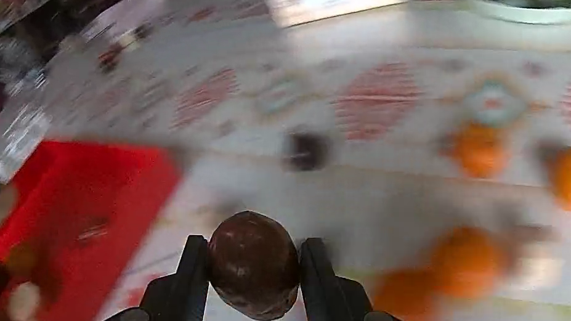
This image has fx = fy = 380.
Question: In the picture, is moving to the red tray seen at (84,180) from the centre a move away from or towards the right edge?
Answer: away from

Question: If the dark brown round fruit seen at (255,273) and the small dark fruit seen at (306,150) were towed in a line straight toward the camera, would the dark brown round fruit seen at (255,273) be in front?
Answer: yes

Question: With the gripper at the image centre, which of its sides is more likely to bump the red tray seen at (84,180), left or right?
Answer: left

